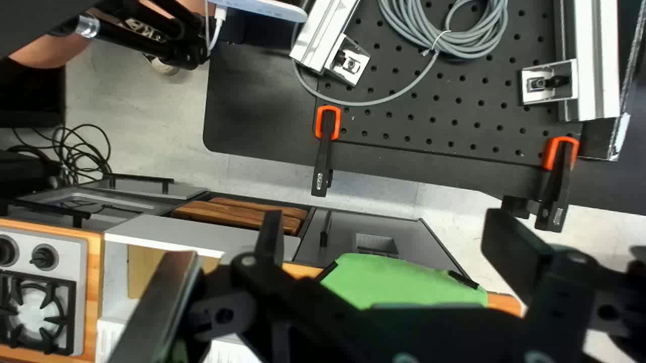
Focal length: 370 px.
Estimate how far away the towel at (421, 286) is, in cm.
58.5
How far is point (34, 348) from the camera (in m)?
0.69
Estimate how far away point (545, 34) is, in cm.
41.0
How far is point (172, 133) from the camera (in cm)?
124.1
